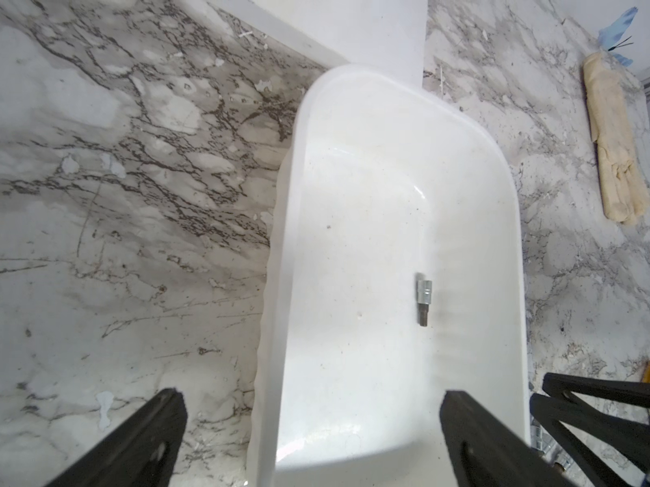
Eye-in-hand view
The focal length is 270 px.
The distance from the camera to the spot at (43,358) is 12 cm.
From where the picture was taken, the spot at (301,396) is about 17 cm away.
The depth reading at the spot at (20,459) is 11 cm.
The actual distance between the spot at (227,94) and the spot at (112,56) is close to 6 cm.
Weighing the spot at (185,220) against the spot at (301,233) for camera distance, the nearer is the spot at (185,220).
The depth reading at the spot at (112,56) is 14 cm.
